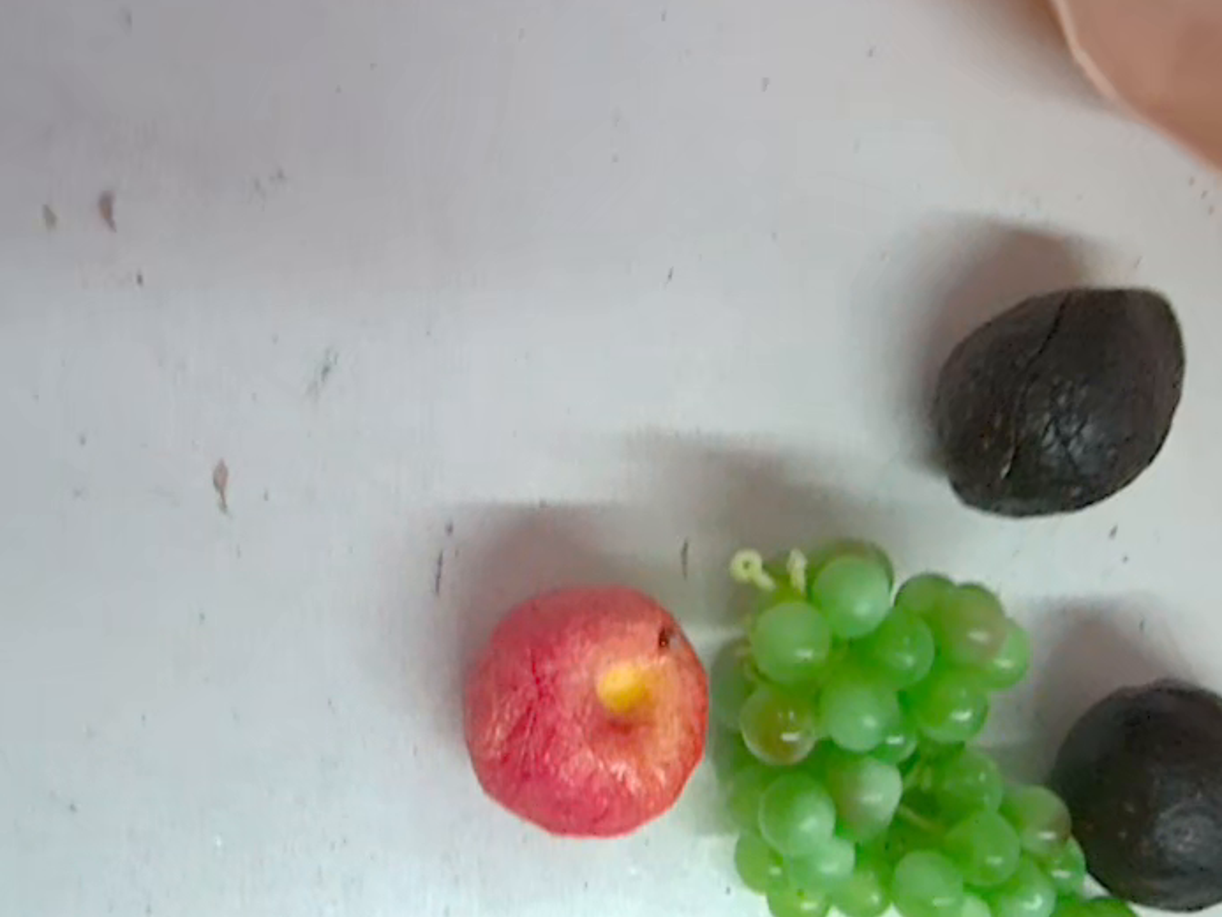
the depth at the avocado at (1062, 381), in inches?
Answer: 12.0
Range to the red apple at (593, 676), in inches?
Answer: 10.6
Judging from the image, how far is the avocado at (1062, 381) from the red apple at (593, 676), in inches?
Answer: 5.6
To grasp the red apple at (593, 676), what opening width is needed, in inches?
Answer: 2.2
